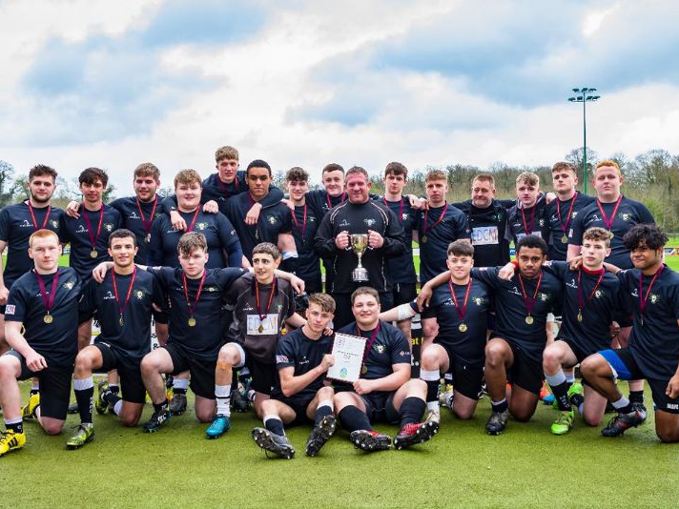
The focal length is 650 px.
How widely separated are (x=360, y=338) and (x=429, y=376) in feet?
2.02

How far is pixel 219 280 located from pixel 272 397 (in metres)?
1.03

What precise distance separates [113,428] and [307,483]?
6.95ft

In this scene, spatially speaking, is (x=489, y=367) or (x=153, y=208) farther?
(x=153, y=208)

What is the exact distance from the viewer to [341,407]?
4637 millimetres

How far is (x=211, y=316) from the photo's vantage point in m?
5.26

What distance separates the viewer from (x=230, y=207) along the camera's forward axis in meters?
6.24

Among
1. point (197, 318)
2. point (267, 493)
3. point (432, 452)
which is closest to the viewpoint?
point (267, 493)

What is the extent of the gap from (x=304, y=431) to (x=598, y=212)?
3.19 m

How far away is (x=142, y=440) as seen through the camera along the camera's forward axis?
4812 millimetres

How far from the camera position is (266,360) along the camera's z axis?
5.16m

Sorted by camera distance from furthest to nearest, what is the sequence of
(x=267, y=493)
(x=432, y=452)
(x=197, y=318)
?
1. (x=197, y=318)
2. (x=432, y=452)
3. (x=267, y=493)

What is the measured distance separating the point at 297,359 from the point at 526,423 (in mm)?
1910

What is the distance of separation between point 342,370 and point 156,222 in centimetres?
221

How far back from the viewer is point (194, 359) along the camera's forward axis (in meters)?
5.23

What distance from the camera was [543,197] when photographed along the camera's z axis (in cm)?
656

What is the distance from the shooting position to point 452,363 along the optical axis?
525 cm

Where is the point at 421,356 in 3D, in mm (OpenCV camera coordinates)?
(640, 795, 5055)

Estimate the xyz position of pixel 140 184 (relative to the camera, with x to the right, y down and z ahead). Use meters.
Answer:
(-1.83, -0.65, 6.04)

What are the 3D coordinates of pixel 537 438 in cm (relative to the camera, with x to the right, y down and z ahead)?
(144, 134, 473)

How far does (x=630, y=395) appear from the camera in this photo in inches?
203

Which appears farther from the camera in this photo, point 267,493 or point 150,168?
point 150,168
